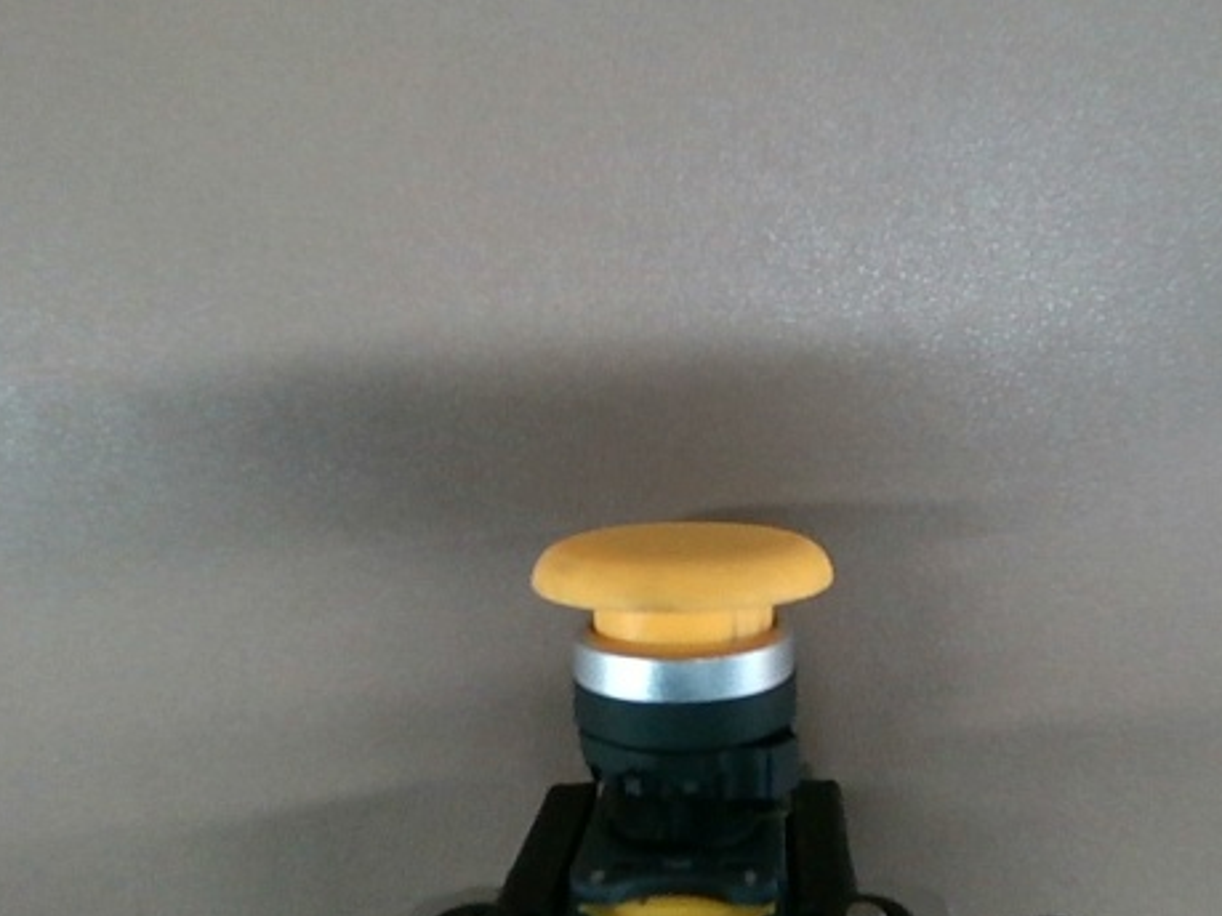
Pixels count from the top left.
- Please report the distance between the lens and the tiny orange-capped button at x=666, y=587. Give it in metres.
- About 0.132 m from the camera.
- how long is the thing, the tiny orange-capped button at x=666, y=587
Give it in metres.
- I'd say 0.038 m.
